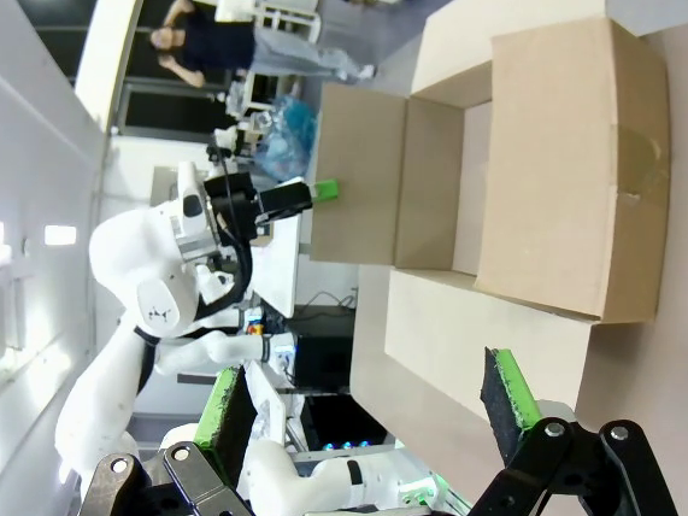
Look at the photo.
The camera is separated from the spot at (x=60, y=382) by three hundred sixty centimetres.
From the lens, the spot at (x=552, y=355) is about thirty-three centimetres away.
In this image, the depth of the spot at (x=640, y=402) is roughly thirty-three centimetres.
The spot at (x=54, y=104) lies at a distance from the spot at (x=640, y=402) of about four hundred twenty-eight centimetres.
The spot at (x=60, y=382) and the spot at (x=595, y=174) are four hundred sixty-four centimetres apart.
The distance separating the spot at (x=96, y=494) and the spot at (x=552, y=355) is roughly thirty-four centimetres.
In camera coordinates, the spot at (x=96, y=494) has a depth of eight centimetres.
